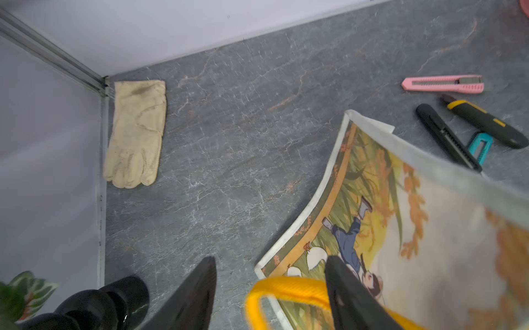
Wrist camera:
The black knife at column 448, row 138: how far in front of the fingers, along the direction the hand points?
Approx. 0.27 meters.

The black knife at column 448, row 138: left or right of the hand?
Easy: right.

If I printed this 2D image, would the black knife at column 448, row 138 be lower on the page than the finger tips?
No.

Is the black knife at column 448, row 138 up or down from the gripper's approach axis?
It's down.

